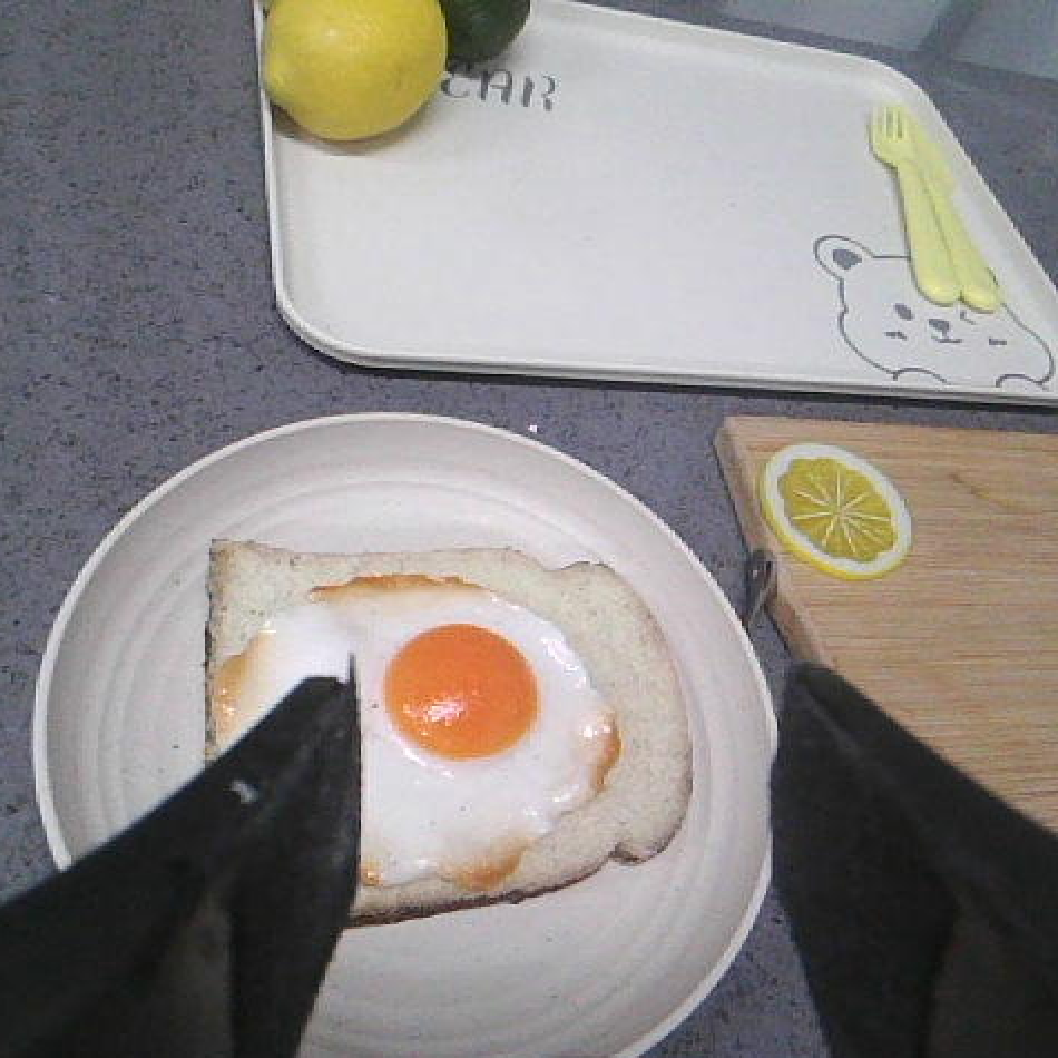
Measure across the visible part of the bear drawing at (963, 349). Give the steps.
True span ≈ 10.2 cm
Endpoints: (839, 288), (1043, 388)
Span in pixels = √((1043 − 839)² + (388 − 288)²) = 227 px
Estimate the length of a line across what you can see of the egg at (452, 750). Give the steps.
True span ≈ 8.8 cm
Endpoints: (306, 604), (539, 837)
Span in pixels = √((539 − 306)² + (837 − 604)²) = 330 px
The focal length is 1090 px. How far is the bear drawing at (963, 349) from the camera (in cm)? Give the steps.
Depth = focal length × true span / span in pixels = 1090 × 10.2 / 227 = 49.0 cm
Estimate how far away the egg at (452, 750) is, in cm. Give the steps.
Depth = focal length × true span / span in pixels = 1090 × 8.8 / 330 = 29.1 cm
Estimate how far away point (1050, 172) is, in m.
0.64
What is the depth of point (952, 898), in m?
0.08
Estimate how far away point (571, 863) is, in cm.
28.6
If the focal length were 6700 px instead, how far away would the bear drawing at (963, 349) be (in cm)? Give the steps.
Depth = focal length × true span / span in pixels = 6700 × 10.2 / 227 = 301.1 cm
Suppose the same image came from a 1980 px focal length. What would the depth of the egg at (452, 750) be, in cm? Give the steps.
Depth = focal length × true span / span in pixels = 1980 × 8.8 / 330 = 52.8 cm
